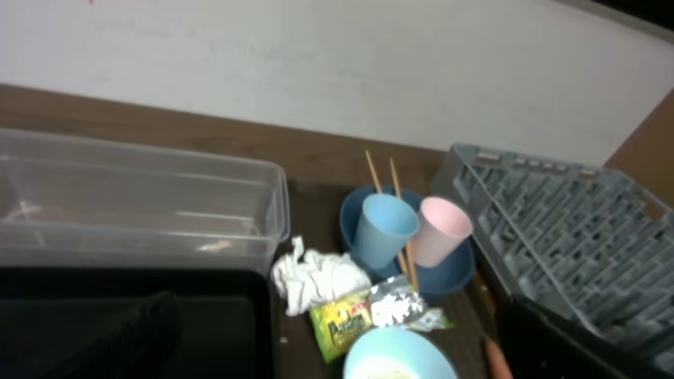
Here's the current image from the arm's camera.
Q: Exercise: find the lateral displacement from the fingertips to the white-blue bowl at (390, 345).
A: 5.5 centimetres right.
Q: In the direction the fingers point, how far is the white-blue bowl at (390, 345) ahead of the jaws?
A: Around 18.5 centimetres.
Q: Going by the picture from the wrist, should the gripper shift up or shift down to point at the white-blue bowl at (390, 345)?
A: Down.
